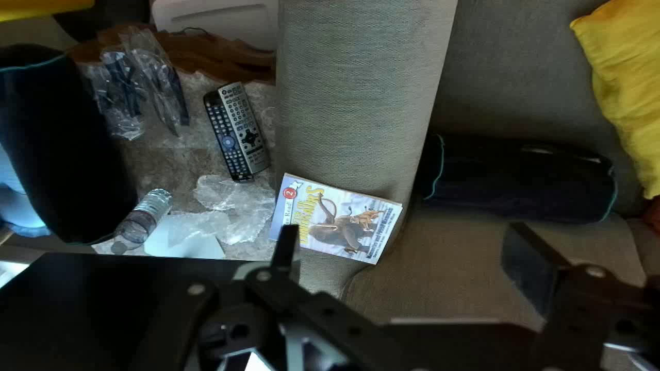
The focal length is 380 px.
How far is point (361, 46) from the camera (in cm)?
56.4
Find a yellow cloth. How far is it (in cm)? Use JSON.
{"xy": [617, 32], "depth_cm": 70.4}
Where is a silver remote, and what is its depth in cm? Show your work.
Pixel: (232, 91)
Endpoints: (228, 84), (262, 170)
Size in the image = sqrt((262 - 228)^2 + (170 - 84)^2) = 92 px
Real size: about 19.4 cm
Distance = focal length * real size / size in the image = 380 * 19.4 / 92 = 80.1 cm
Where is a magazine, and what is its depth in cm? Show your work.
Pixel: (344, 219)
Endpoints: (276, 205), (389, 235)
Size in the image = sqrt((389 - 276)^2 + (235 - 205)^2) = 117 px
Real size: about 23.6 cm
Distance = focal length * real size / size in the image = 380 * 23.6 / 117 = 76.6 cm
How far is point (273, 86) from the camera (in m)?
0.748
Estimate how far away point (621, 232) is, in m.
0.895
